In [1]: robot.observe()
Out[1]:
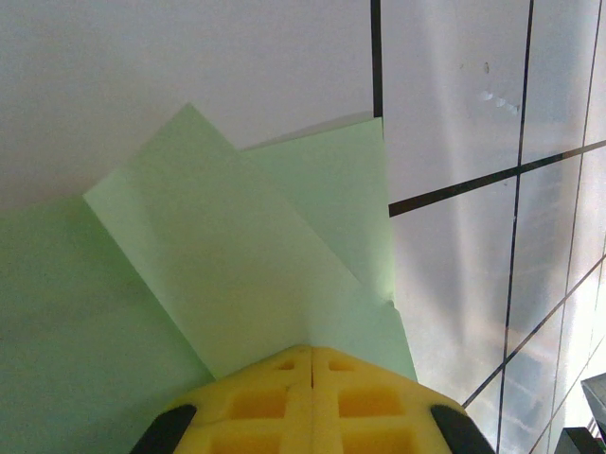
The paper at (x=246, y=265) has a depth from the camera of 3.1in.
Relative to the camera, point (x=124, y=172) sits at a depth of 2.4in.
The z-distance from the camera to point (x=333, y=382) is 2.8in.
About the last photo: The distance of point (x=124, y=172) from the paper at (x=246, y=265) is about 1.2in.
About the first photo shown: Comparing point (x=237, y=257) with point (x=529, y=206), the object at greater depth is point (x=529, y=206).
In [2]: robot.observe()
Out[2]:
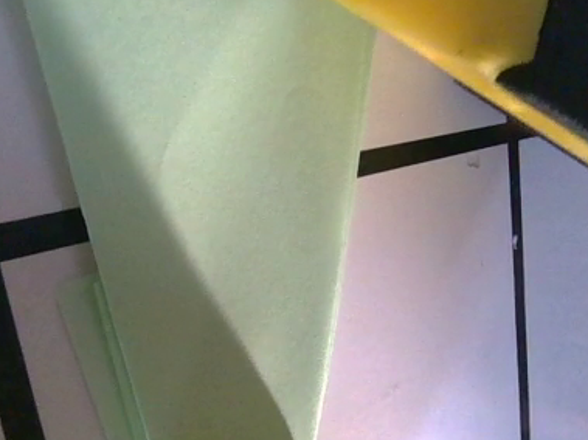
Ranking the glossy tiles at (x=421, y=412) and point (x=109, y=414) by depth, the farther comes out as the glossy tiles at (x=421, y=412).
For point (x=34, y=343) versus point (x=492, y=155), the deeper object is point (x=492, y=155).
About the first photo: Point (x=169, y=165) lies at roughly 2.6in from the camera.
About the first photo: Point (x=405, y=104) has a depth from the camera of 4.2in.
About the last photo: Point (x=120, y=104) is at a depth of 2.8in.
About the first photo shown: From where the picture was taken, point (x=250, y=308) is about 3.2in away.
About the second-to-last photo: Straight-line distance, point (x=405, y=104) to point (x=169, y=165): 2.8in.
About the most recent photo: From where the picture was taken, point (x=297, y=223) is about 3.5in away.
